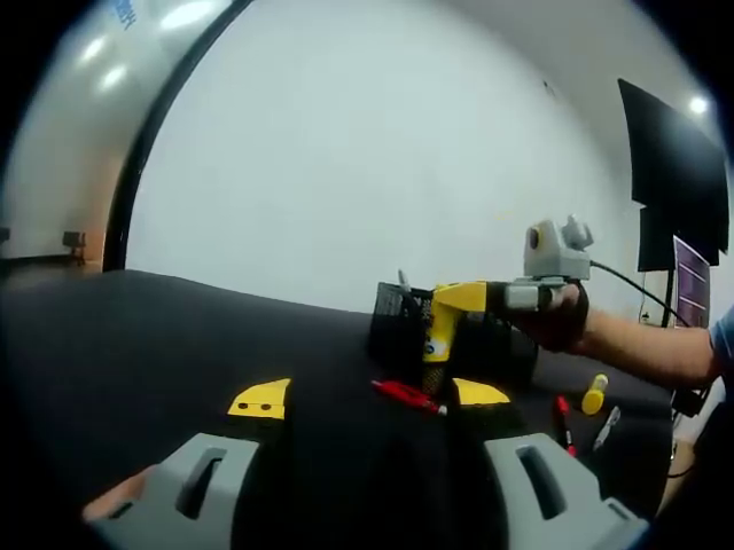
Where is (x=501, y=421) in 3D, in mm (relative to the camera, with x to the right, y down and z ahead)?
(44, 49, 63)

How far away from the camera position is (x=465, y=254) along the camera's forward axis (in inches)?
29.23

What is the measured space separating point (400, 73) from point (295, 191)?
21.81 inches

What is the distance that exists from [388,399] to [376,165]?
58.1 centimetres

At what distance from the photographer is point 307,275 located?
58.3 centimetres

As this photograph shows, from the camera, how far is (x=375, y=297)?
64.8 cm

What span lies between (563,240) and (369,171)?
1.724ft

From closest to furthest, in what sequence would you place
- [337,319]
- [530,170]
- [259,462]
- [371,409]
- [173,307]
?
1. [259,462]
2. [371,409]
3. [173,307]
4. [337,319]
5. [530,170]

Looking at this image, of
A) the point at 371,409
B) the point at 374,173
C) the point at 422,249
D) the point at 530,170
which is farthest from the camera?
the point at 530,170

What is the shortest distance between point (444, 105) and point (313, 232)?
63.1cm

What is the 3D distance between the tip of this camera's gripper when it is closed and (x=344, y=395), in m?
0.097

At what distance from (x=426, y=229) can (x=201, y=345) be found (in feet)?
2.033

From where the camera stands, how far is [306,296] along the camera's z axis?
58.6cm

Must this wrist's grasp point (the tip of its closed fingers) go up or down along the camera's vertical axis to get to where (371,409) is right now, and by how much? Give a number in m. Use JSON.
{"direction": "down", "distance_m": 0.061}

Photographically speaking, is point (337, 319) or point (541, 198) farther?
point (541, 198)

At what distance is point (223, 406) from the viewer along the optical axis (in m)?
0.131

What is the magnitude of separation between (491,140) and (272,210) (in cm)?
81.7

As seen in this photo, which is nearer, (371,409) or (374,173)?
(371,409)

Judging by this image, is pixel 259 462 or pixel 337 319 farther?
pixel 337 319

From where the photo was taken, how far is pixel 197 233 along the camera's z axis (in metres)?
0.474

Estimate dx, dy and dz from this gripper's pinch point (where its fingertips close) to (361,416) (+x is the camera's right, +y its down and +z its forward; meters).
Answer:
(-0.006, 0.061, 0.046)

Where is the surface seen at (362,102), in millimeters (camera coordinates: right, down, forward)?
(-28, -502, 578)

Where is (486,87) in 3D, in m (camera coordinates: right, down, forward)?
(0.501, -0.824, 0.741)

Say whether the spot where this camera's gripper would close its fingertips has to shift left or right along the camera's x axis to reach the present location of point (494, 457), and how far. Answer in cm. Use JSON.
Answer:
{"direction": "right", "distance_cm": 3.5}

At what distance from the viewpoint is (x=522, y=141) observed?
0.824 m

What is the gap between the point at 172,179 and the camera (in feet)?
1.400

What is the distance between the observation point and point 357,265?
624 mm
